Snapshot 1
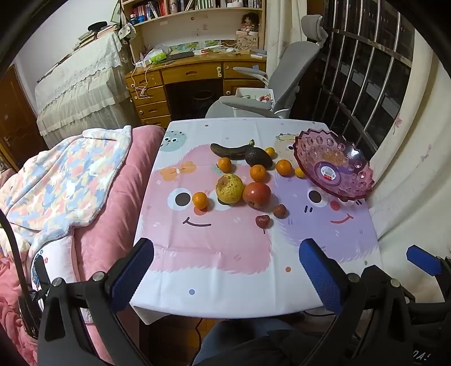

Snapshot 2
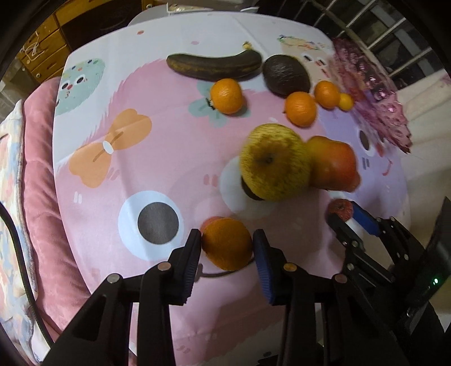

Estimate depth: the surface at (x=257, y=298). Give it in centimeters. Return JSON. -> {"result_cm": 16.7}
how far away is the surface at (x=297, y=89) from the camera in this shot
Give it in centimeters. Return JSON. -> {"result_cm": 17.7}
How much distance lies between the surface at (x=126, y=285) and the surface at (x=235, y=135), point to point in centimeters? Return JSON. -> {"result_cm": 17.1}
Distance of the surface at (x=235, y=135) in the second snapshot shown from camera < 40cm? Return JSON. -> {"result": true}
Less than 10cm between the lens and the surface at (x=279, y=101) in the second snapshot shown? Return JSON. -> {"result": false}
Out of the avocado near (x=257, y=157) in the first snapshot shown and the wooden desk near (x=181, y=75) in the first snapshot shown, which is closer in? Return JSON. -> {"result": "avocado"}
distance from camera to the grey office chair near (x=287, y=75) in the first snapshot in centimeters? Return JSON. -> {"result_cm": 68.6}
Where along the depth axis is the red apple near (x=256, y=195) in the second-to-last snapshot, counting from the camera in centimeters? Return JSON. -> {"result_cm": 38.1}
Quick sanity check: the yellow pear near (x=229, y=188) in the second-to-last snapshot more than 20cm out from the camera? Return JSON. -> {"result": true}
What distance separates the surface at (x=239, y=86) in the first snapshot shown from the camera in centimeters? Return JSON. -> {"result_cm": 122.4}
